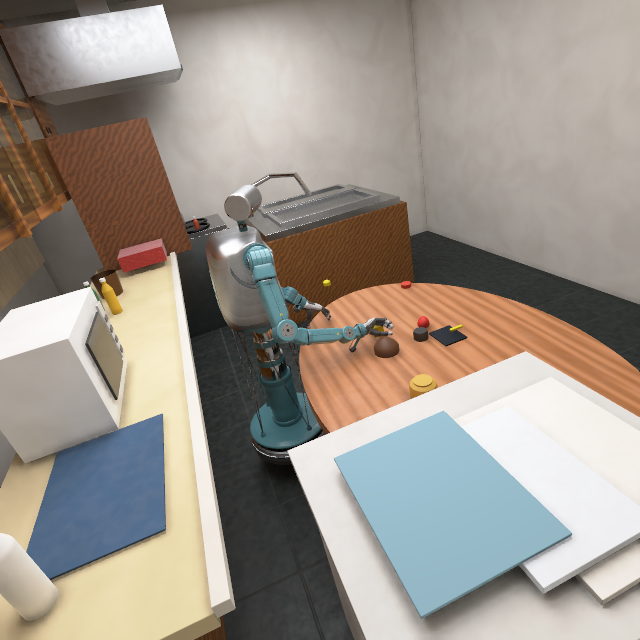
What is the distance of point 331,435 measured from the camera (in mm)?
1227

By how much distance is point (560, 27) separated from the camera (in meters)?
2.974

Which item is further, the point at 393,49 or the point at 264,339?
the point at 393,49

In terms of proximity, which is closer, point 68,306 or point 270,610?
point 68,306

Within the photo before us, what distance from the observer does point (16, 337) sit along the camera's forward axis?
134.2 centimetres

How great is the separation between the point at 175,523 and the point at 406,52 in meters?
5.100

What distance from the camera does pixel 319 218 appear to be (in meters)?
3.660

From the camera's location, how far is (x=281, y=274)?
3.660 m

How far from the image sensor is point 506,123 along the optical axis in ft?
12.167

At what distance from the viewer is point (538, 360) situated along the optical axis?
4.404 feet

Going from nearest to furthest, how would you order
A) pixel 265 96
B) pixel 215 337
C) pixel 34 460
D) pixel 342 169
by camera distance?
pixel 34 460 < pixel 215 337 < pixel 265 96 < pixel 342 169

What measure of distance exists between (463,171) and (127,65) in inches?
129.78

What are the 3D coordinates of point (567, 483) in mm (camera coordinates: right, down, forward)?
(541, 358, 905)

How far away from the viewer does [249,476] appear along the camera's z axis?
236.6 cm

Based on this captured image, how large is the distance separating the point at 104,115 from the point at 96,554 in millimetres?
4044

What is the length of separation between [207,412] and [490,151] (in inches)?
138.38

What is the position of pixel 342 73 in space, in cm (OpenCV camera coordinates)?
(24.0, -263.0, 441.2)

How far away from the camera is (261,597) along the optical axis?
1.762 m

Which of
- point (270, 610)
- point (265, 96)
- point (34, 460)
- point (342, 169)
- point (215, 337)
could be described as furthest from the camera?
point (342, 169)

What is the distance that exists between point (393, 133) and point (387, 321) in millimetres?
3732

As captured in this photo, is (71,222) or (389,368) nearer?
(389,368)

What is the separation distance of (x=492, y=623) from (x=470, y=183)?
4.386 m

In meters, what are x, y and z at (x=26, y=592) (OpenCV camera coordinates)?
(-0.613, 0.569, 0.864)
